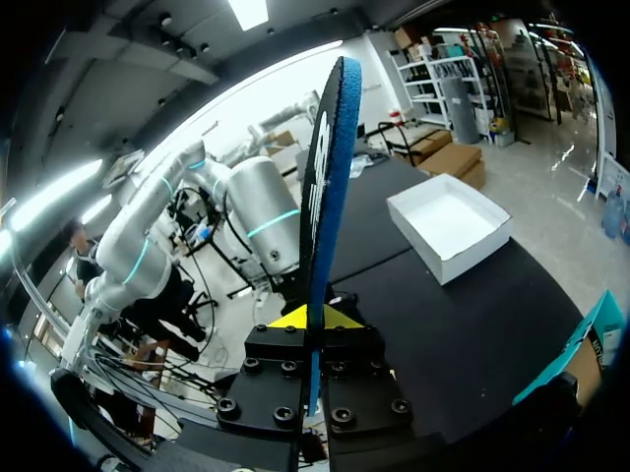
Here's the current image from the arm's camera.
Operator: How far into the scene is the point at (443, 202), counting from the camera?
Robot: 723 mm
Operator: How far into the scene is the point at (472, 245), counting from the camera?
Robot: 424 mm
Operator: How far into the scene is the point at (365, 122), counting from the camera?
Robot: 4263 mm
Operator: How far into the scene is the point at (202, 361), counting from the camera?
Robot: 1536 mm
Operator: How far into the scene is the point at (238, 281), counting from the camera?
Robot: 2346 mm
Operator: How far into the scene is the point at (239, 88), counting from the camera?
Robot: 3485 mm
